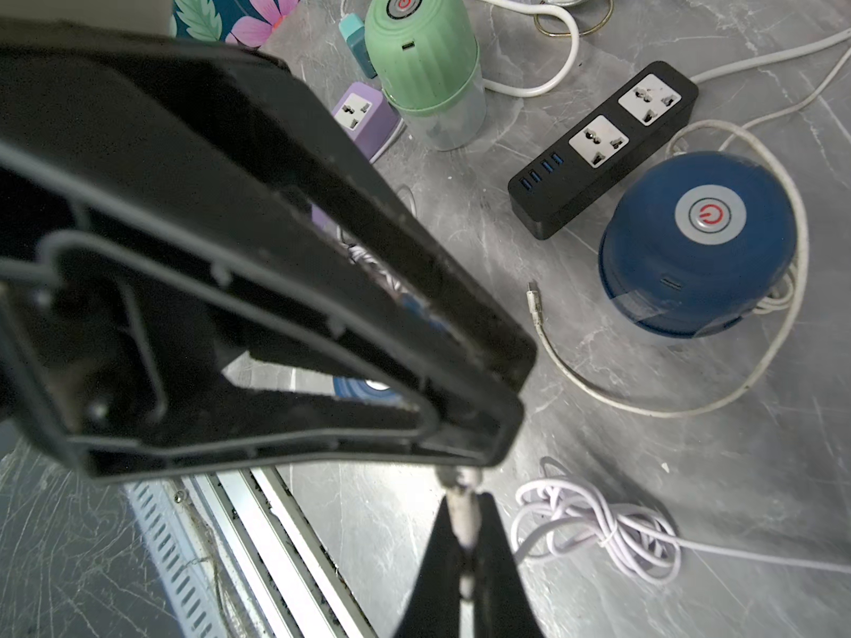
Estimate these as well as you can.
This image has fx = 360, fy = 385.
<question>Which way should the black power strip slide to reach the nearer side edge of the photo, right or left?</question>
<answer>right</answer>
<question>If the black power strip is towed to the left on screen, is it being pulled toward the mint green grinder?</question>
<answer>yes</answer>
